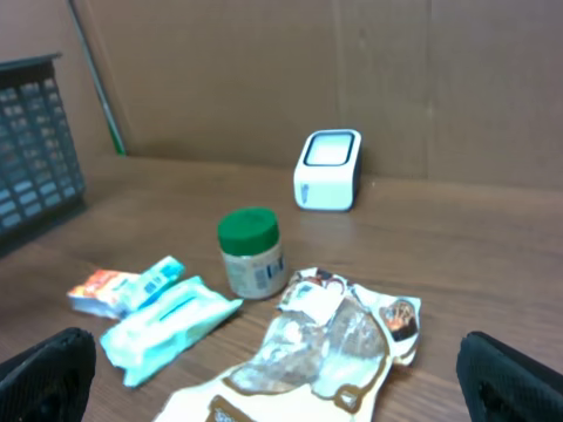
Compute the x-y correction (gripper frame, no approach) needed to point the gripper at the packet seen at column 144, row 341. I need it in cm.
The gripper should go 12.7cm left and 19.2cm down.
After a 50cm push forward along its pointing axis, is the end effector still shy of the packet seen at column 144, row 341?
No.
